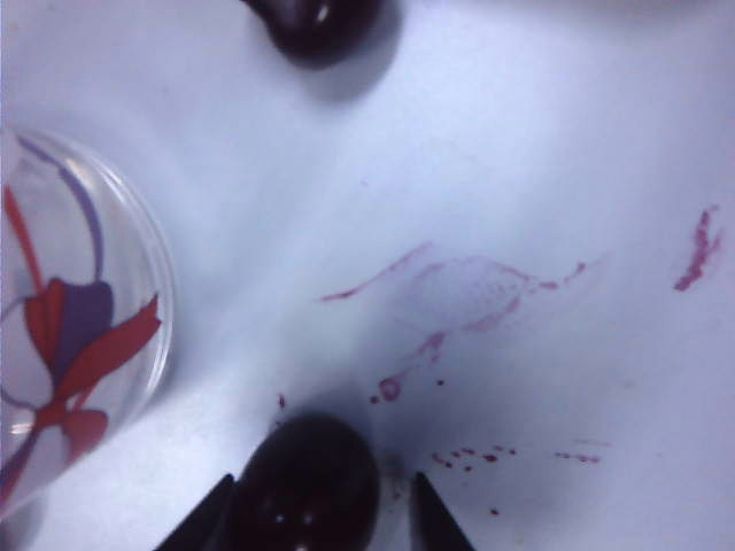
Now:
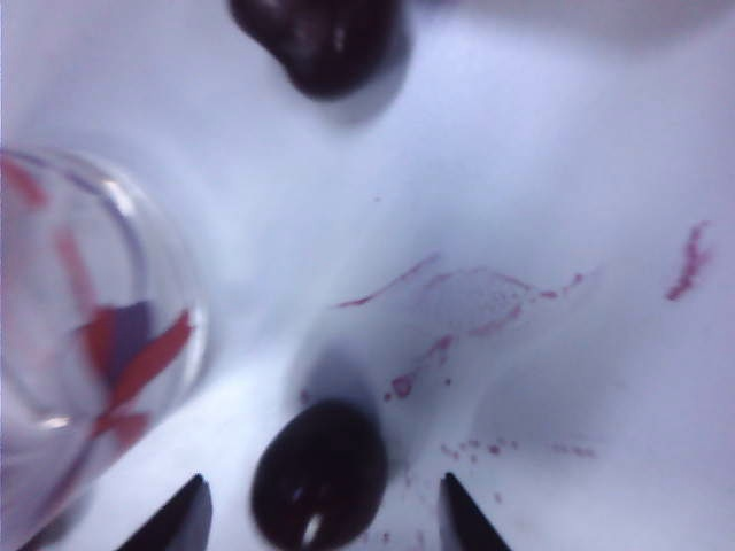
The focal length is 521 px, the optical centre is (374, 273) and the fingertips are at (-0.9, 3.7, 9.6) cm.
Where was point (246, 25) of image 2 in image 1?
out of view
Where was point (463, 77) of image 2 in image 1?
[458, 53]
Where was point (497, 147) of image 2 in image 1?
[494, 127]
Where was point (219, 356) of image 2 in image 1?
[187, 358]
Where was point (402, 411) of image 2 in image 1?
[390, 416]
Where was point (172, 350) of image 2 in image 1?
[134, 344]
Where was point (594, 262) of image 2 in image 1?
[597, 251]
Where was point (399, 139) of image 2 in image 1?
[389, 117]
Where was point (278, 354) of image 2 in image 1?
[253, 355]
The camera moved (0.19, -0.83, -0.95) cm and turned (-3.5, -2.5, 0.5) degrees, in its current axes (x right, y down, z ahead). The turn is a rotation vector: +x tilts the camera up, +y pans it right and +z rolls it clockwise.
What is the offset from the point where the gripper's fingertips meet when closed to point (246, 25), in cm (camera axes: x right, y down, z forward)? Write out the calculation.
Match in image 1: out of view, so can't triangulate
Depth by eye ≈ 8.9 cm
Right of the camera = (x − centre x) × depth / focal length = (246 − 374) × 8.9 / 521 = -2.2 cm
Down from the camera = (y − centre y) × depth / focal length = (25 − 273) × 8.9 / 521 = -4.2 cm
Offset = (right, down, depth) − fingertips = (-2.2, -4.2, 8.9) − (-0.9, 3.7, 9.6) = (-1.3, -7.9, -0.7) cm
Between the fingers? no
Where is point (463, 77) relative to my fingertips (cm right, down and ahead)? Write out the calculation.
Match in image 1: (458, 53)
Lens distortion: small
Without the rotation = (458, 53) rotated by (3.5, 2.5, -0.5) degrees = (482, 12)
Disparity in y = 12 − 77 = -65 px
Pixels from centre = 12 − 273 = -261 px
Depth = (focal length × move down − pixels from centre × move ahead) / disparity = (521 × (-0.83) − (-261) × (-0.95)) / (-65) = (-432.43 − 247.95) / (-65) = -680.38 / (-65) = 10.5 cm
Right of the camera = (x − centre x) × depth / focal length = (463 − 374) × 10.5 / 521 = 1.8 cm
Down from the camera = (y − centre y) × depth / focal length = (77 − 273) × 10.5 / 521 = -4.0 cm
Offset = (right, down, depth) − fingertips = (1.8, -4.0, 10.5) − (-0.9, 3.7, 9.6) = (2.7, -7.7, 0.9) cm
Between the fingers? no
